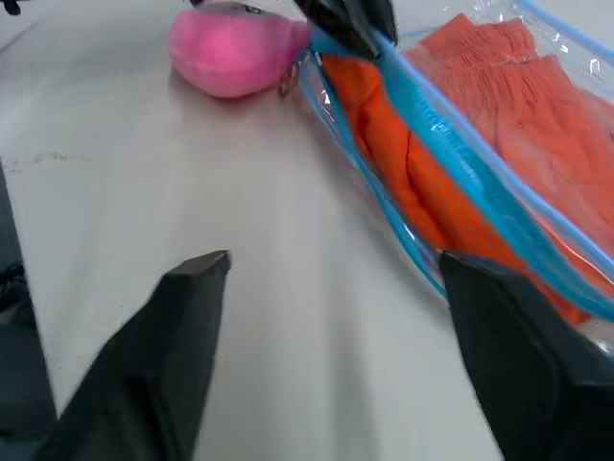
The depth of point column 298, row 195 is 217 millimetres.
The distance between the camera and point column 275, row 318 comes out to 174 millimetres.
The Euclidean distance from point column 323, row 313 to point column 368, row 358 measures 28 millimetres.
